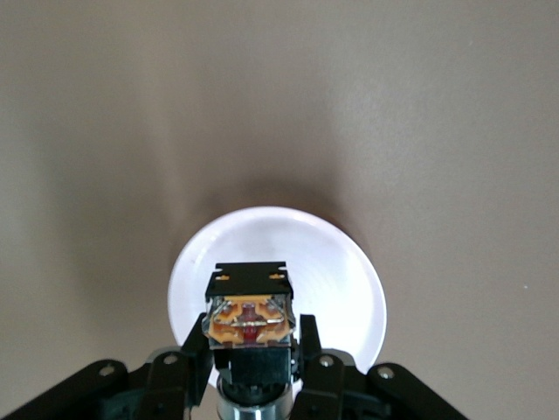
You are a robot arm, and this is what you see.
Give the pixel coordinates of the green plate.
This photo doesn't show any green plate.

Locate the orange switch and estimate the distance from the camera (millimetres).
[248, 320], 131 millimetres

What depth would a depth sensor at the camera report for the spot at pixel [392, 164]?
roughly 264 millimetres

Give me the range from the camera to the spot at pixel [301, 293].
roughly 293 millimetres

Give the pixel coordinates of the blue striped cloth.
This photo doesn't show any blue striped cloth.

